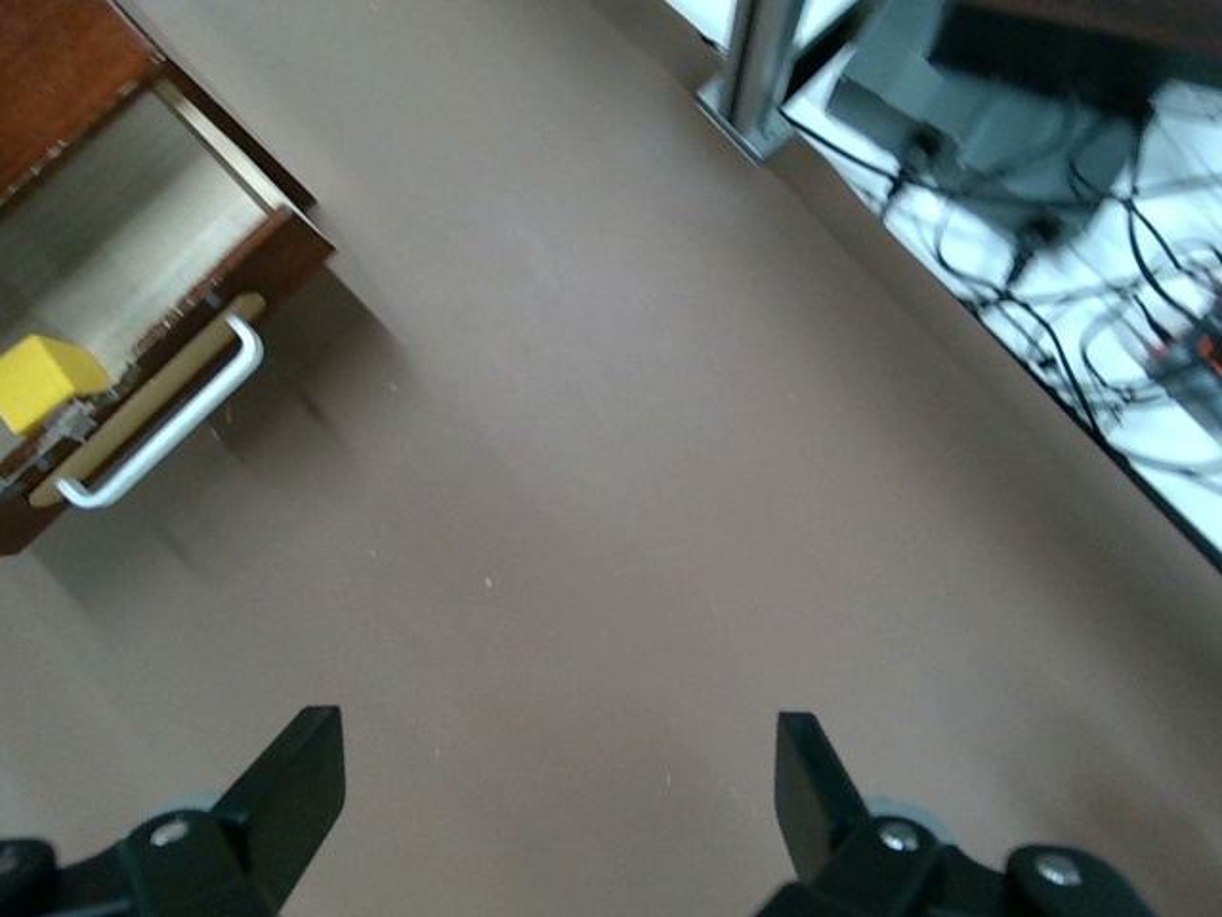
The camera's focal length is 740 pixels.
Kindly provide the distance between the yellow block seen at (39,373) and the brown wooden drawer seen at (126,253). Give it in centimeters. 11.1
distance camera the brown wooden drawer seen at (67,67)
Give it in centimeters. 47.1
